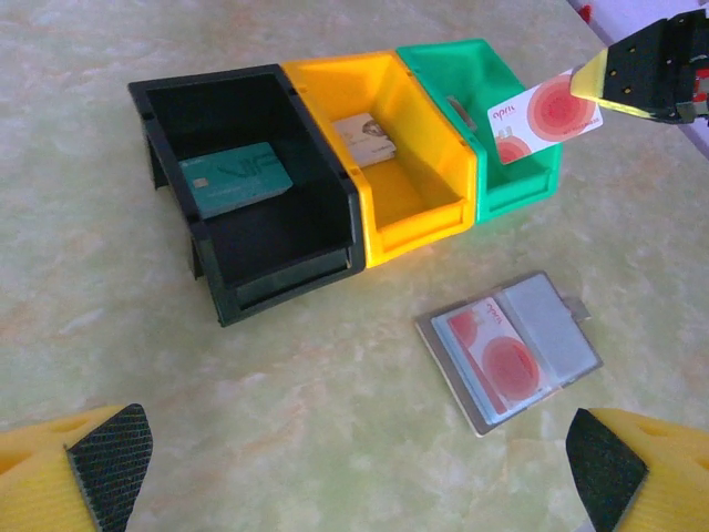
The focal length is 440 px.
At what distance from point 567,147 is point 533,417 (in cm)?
35.8

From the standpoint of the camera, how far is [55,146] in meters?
0.357

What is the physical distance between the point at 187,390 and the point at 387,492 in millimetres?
155

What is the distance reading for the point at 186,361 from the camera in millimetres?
306

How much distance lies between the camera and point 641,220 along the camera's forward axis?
1.719ft

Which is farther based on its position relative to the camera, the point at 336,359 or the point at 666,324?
the point at 666,324

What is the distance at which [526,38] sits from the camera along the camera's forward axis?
657mm

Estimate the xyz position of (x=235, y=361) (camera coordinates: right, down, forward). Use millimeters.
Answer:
(-86, 70, 315)

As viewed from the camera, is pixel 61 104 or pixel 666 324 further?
pixel 666 324

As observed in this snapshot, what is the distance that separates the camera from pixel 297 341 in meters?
0.335

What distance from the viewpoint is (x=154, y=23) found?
45.6 cm

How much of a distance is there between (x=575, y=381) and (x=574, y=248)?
0.152 m

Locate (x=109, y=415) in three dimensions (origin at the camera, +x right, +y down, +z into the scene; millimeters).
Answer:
(-47, 29, 82)

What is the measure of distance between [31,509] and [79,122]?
0.401m

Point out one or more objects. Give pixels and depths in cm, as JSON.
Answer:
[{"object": "credit card", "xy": [542, 114], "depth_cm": 35.9}]

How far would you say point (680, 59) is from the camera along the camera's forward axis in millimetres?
292

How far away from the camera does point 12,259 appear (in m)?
0.306

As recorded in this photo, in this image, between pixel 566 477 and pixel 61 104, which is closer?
pixel 566 477
